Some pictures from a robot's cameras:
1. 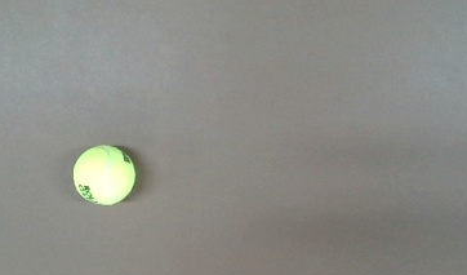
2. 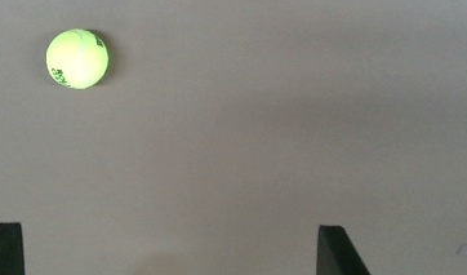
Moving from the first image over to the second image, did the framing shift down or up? down
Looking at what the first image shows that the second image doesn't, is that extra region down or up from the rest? up
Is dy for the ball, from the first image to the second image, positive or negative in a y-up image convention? positive
